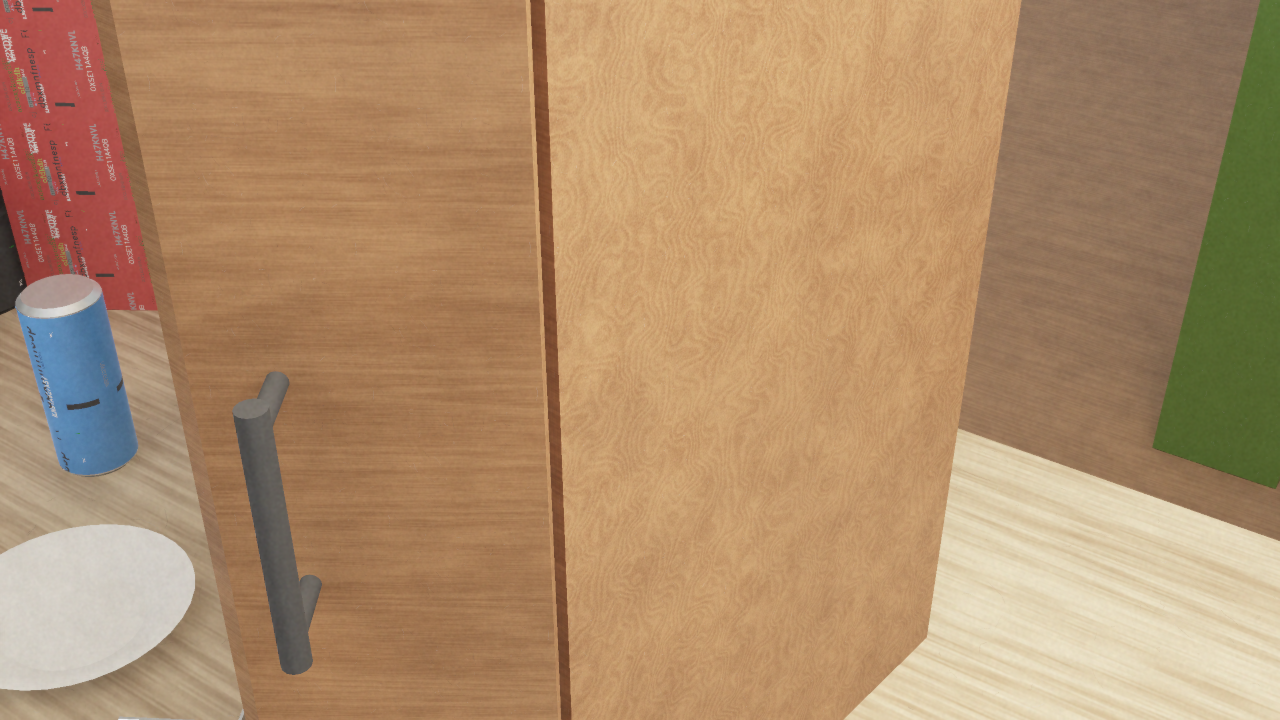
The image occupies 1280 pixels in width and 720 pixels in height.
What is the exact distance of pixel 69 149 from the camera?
108.2cm

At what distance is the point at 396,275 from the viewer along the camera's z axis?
0.440 m

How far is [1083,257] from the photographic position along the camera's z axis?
3.018m

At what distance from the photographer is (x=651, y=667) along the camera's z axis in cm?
59.6

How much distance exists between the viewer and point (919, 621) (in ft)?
2.692

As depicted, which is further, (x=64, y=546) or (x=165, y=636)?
(x=64, y=546)

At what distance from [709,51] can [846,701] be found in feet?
1.419

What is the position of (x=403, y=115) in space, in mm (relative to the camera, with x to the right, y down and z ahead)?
(-69, -71, 411)

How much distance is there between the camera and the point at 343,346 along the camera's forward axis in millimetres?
454

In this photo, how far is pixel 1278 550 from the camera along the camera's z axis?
0.906 metres

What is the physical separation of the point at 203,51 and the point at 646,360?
0.188m

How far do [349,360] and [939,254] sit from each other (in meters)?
0.315

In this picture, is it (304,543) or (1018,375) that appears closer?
(304,543)

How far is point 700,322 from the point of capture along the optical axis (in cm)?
52.8

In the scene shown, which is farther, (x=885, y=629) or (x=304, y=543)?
(x=885, y=629)

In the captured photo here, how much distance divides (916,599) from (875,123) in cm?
33.3

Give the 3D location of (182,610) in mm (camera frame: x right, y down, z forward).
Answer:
(-268, 147, 830)
